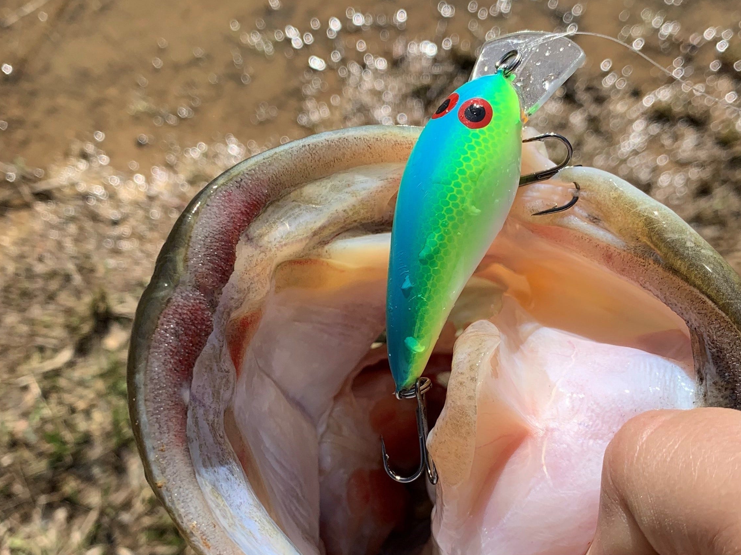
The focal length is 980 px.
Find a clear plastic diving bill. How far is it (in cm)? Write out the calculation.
Position in the image: (532, 64)
Edge pixels: (474, 64), (581, 65)
Apparent size = sqrt((581 - 474)^2 + (65 - 64)^2) = 107 px
True size: about 1.8 cm
Depth = focal length * true size / apparent size = 980 * 1.8 / 107 = 16.5 cm
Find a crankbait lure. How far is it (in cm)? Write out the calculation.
Position in the image: (463, 200)
Edge pixels: (385, 470), (526, 32)
Apparent size = sqrt((526 - 385)^2 + (470 - 32)^2) = 460 px
True size: about 7.2 cm
Depth = focal length * true size / apparent size = 980 * 7.2 / 460 = 15.3 cm
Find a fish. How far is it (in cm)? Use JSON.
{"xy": [495, 419], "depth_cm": 16.4}
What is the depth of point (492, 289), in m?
0.186
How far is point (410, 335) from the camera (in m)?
0.159
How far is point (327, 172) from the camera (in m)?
0.164
